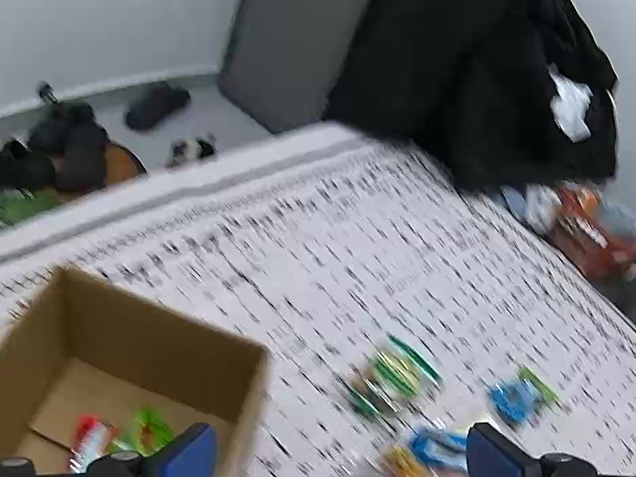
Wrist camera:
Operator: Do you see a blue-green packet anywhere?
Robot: Yep.
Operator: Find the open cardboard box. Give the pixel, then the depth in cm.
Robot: column 90, row 374, 33.4 centimetres
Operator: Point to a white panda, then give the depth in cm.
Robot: I don't see the white panda anywhere in the frame.
